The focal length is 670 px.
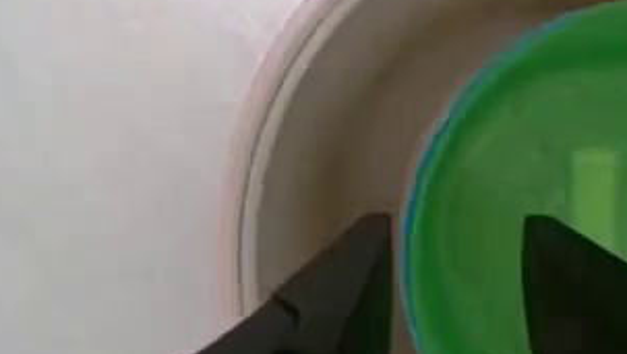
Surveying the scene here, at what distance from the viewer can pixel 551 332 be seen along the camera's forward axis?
0.086 meters

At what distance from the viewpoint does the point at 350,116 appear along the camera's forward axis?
0.654 ft

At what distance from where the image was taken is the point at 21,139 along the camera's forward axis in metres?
0.254

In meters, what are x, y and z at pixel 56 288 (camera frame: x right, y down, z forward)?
(-0.090, 0.039, 0.252)

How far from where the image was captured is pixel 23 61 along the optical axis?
255mm

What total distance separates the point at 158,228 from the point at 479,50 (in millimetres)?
129

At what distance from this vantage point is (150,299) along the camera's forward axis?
249 millimetres

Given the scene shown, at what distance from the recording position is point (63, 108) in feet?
0.830

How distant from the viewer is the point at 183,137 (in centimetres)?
24.9

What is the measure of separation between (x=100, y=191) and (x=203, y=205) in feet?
0.124

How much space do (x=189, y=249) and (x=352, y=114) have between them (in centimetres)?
8.6

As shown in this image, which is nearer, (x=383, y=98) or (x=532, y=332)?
(x=532, y=332)

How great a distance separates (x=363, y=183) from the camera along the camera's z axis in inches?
8.46

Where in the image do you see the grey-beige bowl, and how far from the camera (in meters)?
(344, 106), 0.192 meters

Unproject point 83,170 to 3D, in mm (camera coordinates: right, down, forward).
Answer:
(-82, -3, 252)

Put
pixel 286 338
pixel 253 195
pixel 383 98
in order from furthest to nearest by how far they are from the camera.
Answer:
pixel 383 98, pixel 253 195, pixel 286 338

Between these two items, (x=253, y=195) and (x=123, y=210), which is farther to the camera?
(x=123, y=210)

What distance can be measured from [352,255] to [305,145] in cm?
9.3
